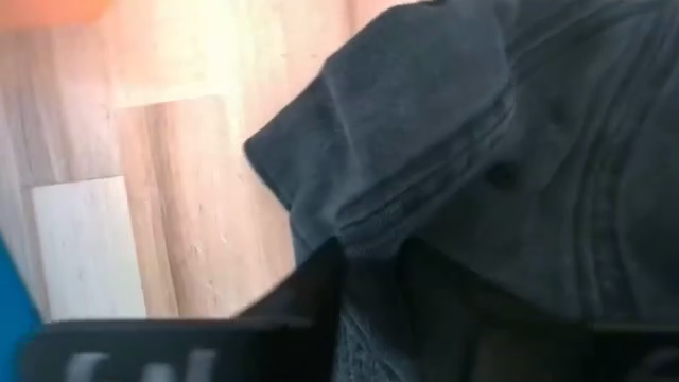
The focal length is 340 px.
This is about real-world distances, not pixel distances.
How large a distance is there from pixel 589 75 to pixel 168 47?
0.500ft

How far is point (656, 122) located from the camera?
10.7 centimetres

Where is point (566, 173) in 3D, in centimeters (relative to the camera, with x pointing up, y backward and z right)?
(0.7, -11.2, 7.3)

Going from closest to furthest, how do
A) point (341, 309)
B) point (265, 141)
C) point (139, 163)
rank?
1. point (341, 309)
2. point (265, 141)
3. point (139, 163)

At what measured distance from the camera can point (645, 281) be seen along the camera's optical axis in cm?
11.1

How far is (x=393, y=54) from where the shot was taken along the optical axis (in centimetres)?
9.7

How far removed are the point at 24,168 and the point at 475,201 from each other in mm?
180

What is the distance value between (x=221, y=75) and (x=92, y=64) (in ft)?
0.176

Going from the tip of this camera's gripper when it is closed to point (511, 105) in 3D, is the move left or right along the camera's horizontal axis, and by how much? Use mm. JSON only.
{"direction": "right", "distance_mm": 42}

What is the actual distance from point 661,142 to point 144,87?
185mm

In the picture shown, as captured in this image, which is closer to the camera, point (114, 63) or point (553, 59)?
point (553, 59)

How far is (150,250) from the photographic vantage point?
14.2 centimetres

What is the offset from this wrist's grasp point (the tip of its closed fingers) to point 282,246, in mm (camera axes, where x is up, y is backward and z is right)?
(-2, -28, -34)

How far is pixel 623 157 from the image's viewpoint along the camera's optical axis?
10.9cm

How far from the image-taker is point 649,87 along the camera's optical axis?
4.23 inches

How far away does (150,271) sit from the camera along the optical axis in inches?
5.61

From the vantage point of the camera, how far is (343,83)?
10.0 cm

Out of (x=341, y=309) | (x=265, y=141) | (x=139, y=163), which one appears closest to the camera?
(x=341, y=309)

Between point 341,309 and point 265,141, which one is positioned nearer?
point 341,309

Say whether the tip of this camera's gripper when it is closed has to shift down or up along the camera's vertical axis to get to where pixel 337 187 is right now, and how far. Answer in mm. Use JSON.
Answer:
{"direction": "up", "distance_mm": 21}

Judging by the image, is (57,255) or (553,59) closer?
(553,59)

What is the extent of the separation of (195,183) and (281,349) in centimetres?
11.6

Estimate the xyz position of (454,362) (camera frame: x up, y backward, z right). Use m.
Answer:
(-0.034, -0.069, 0.023)

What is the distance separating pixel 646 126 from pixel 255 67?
13.6 cm

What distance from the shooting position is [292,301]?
64mm

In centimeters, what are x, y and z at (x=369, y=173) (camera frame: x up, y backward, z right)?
(0.6, -9.8, 0.8)

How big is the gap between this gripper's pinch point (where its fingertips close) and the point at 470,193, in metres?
0.036
